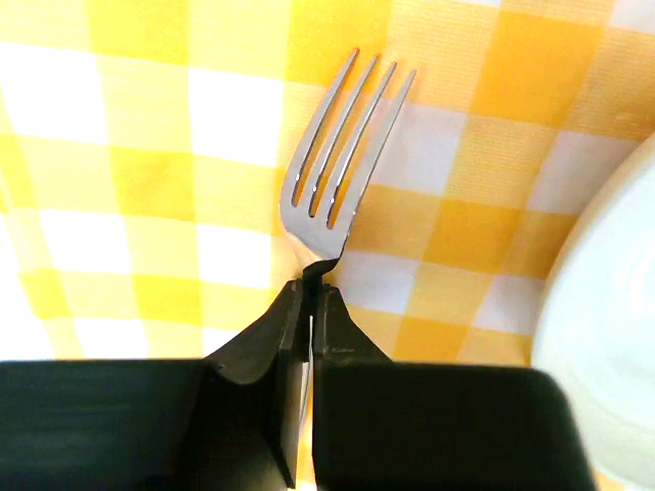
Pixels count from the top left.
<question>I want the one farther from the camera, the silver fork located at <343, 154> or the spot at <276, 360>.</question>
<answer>silver fork located at <343, 154></answer>
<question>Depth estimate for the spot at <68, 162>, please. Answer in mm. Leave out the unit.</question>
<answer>127</answer>
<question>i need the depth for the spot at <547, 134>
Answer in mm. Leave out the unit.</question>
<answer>112</answer>
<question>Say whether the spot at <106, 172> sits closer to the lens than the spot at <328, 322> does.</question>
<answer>no</answer>
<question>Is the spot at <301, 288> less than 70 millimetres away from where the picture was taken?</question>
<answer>no</answer>
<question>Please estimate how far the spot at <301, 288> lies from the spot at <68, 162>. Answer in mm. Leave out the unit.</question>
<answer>86</answer>
